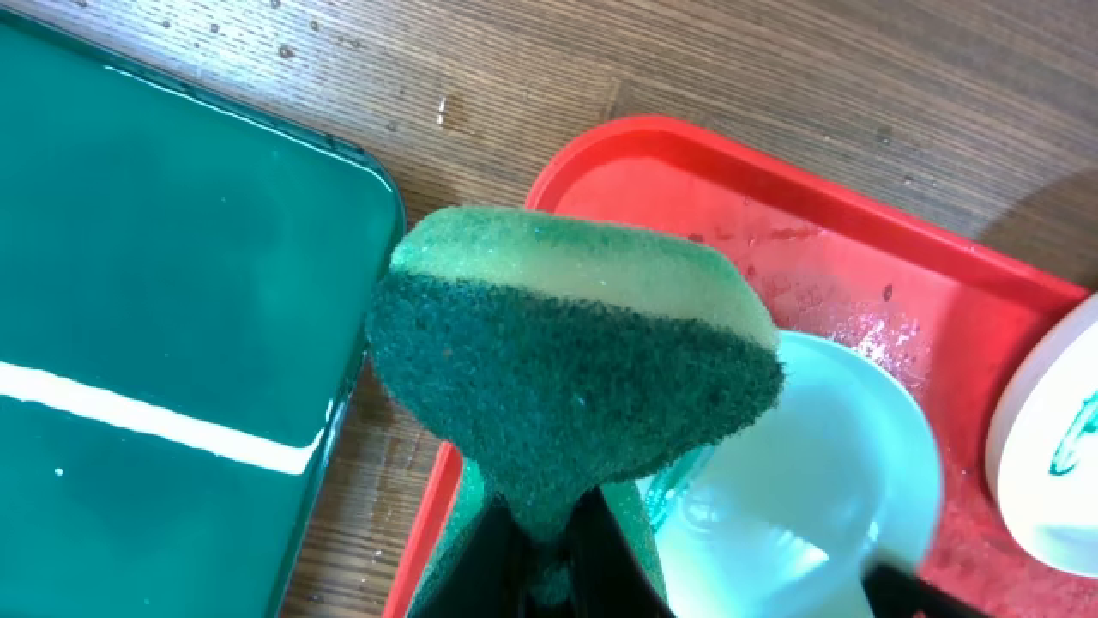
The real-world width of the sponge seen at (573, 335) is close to 4.6 cm.
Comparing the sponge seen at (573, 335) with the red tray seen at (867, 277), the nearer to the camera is the sponge.
